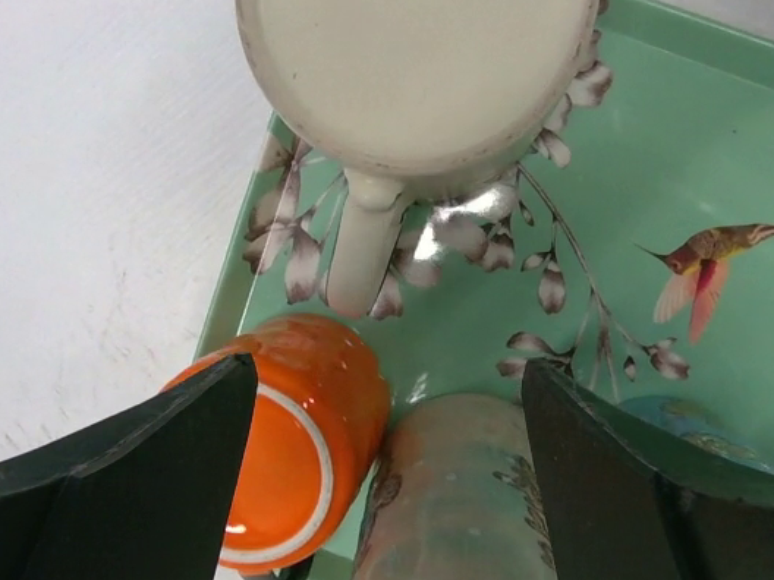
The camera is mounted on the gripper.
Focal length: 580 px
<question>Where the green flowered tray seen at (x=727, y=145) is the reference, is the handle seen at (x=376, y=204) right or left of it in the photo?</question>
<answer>left</answer>
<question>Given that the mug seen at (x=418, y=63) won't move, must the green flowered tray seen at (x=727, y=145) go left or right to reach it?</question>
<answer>left</answer>
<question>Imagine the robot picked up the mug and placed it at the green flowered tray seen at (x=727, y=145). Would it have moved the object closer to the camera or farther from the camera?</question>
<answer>farther</answer>
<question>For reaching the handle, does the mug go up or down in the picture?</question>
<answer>down</answer>
